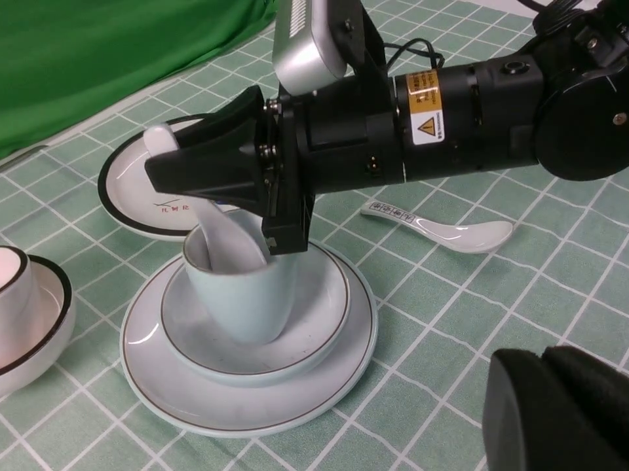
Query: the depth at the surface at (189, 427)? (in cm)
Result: I'd estimate 36 centimeters.
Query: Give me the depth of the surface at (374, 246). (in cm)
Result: The camera is 50 centimeters from the surface at (374, 246).
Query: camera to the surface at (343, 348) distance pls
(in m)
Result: The surface at (343, 348) sits about 0.40 meters away.
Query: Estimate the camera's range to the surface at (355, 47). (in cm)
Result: It's roughly 26 centimeters from the lens.
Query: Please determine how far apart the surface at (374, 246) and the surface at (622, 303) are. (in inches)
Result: Somewhere around 7 inches.
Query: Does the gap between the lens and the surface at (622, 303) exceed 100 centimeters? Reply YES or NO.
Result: NO
